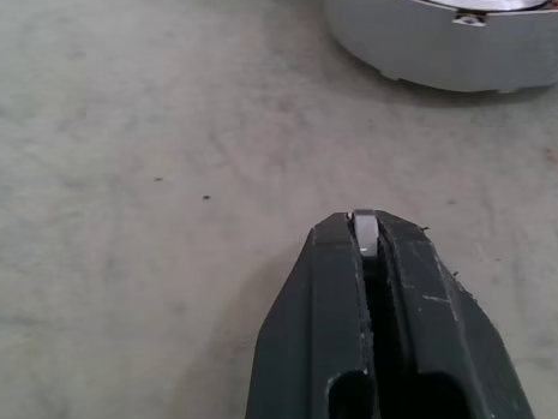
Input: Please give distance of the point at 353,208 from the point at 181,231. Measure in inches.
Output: I'd say 1.6in.
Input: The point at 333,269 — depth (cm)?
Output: I'd say 7.4cm.
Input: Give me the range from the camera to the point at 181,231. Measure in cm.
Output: I'd estimate 11.0cm.
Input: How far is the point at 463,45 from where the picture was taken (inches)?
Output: 4.7in.
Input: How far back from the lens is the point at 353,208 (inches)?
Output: That's 4.4in.
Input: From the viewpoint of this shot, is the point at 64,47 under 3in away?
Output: No
